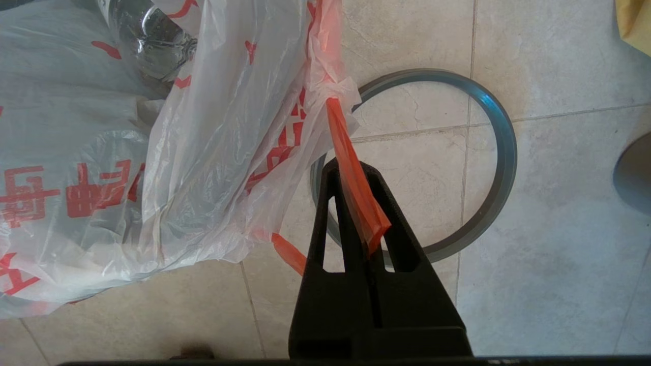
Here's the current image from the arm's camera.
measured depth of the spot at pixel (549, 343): 552 millimetres
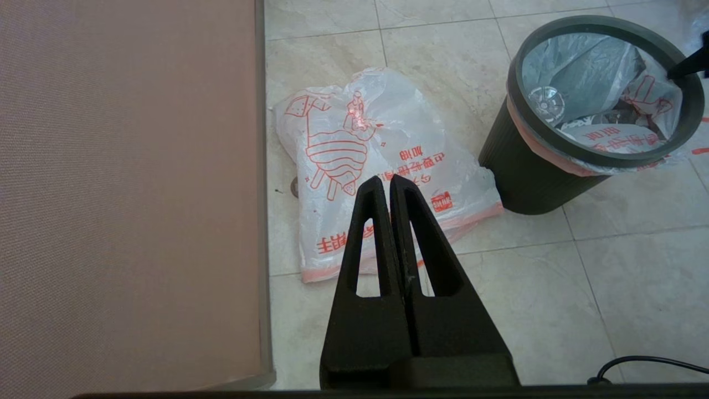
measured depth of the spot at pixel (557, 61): 583 millimetres
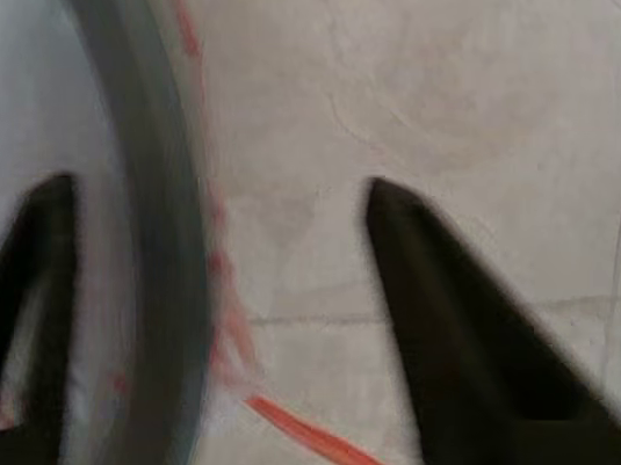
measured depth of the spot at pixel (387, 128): 406 millimetres
